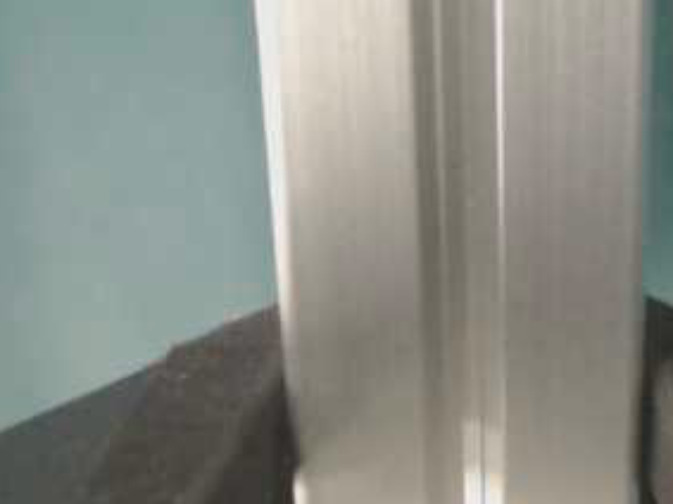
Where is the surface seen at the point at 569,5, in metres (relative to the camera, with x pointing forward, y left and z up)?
(0.114, -0.017, 0.018)

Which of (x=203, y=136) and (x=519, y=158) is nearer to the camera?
(x=519, y=158)

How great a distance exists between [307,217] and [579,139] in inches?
0.86

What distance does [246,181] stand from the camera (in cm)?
26.3

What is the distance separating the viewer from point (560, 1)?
0.114 m

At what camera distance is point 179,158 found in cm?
26.2

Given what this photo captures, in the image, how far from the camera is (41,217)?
0.879 ft

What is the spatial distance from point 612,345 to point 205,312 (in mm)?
158

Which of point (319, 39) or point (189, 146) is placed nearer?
point (319, 39)

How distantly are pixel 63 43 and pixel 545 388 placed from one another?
15.3cm

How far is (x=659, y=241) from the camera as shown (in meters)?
0.264

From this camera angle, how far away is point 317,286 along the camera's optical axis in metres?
0.123

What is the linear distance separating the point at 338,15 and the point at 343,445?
1.39 inches

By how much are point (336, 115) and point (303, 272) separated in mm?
13

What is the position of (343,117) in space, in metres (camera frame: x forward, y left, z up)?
(0.118, -0.001, 0.010)

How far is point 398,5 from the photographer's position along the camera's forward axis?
0.116 metres

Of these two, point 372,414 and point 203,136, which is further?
point 203,136

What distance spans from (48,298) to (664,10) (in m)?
0.116

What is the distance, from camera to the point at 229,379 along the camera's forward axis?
12.1 cm

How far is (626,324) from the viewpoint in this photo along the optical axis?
0.397 ft

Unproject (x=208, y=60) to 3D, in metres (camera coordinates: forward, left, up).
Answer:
(0.255, 0.021, 0.031)
